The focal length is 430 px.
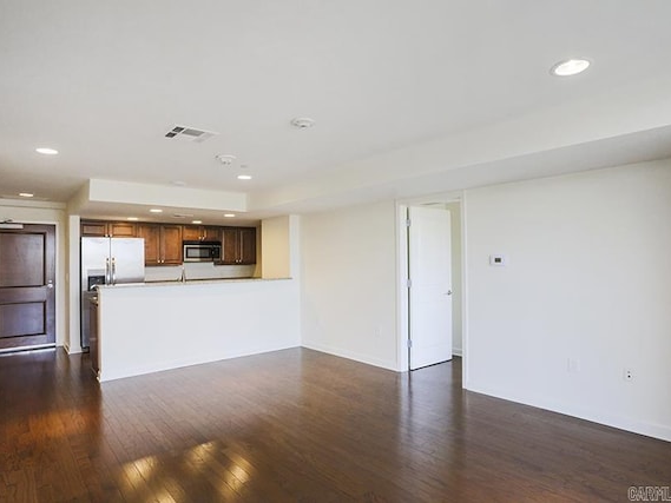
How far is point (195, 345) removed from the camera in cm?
568

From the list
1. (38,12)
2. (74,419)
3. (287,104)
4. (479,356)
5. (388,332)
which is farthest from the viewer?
(388,332)

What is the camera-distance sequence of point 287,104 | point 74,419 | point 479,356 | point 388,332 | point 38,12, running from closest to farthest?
1. point 38,12
2. point 287,104
3. point 74,419
4. point 479,356
5. point 388,332

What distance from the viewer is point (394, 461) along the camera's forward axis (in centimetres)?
288

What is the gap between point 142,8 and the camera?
1671mm

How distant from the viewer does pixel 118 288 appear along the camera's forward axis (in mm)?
5118

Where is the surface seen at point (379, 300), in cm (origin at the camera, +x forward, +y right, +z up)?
(544, 55, -63)

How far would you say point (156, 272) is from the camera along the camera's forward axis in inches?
315

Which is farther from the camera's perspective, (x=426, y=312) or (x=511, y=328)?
(x=426, y=312)

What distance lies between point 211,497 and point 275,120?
242 centimetres

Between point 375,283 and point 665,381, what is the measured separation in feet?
10.0

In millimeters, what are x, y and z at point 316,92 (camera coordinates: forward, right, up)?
(2547, -112, 944)

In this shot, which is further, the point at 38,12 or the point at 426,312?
the point at 426,312

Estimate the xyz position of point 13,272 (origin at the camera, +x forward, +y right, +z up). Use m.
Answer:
(6.53, -4.90, -0.32)

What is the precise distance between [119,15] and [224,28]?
41 cm

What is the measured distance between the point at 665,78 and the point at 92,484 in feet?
13.3

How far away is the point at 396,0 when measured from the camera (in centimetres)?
166

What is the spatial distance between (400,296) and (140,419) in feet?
9.90

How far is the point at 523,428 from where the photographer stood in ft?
11.2

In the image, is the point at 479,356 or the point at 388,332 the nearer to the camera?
the point at 479,356

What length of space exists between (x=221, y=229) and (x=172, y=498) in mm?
6294

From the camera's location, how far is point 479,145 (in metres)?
3.25

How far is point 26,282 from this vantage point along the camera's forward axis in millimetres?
6638
